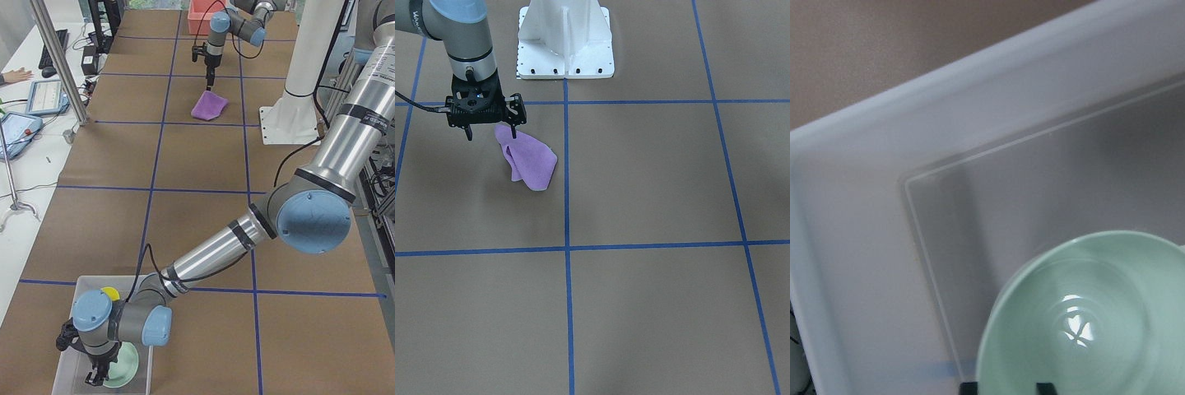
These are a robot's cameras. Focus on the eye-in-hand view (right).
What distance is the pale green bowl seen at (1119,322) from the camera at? 8.5in
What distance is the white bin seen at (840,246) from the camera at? 7.3in
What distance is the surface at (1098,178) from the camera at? 8.8in
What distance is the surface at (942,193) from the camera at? 9.7in
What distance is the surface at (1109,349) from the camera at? 8.6in
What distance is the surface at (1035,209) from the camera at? 9.1in
